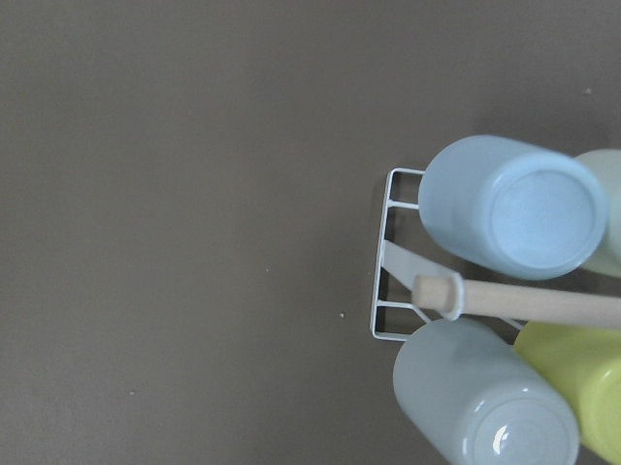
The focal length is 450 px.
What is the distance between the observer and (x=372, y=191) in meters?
0.347

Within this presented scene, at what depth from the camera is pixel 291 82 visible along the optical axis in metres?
0.342

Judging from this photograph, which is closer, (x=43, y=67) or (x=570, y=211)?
(x=570, y=211)

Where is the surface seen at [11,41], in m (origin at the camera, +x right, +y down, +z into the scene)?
(-0.228, -0.148, 0.340)

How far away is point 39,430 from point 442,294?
1.151 ft

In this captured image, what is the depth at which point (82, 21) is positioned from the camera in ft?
1.114

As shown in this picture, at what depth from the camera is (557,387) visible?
0.692ft

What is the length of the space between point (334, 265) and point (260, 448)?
0.518 ft

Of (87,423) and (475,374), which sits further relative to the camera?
(87,423)

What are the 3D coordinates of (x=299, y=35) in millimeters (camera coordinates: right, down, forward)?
(-9, -151, 340)

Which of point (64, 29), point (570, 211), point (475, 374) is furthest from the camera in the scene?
point (64, 29)

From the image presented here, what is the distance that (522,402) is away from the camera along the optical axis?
7.68 inches

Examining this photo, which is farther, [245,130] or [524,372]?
[245,130]

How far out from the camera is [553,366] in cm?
21.6

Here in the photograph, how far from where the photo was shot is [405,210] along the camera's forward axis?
0.348 m

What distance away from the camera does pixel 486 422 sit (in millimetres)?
195

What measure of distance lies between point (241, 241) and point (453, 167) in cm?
18.5

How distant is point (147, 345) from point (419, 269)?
233 mm

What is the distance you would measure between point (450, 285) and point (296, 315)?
0.195 m

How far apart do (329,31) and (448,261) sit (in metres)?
0.197

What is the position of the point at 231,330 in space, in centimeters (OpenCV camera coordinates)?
(-6.2, 7.5, 35.4)

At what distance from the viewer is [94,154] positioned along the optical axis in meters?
0.346

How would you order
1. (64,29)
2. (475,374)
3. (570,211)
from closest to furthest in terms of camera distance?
1. (570,211)
2. (475,374)
3. (64,29)
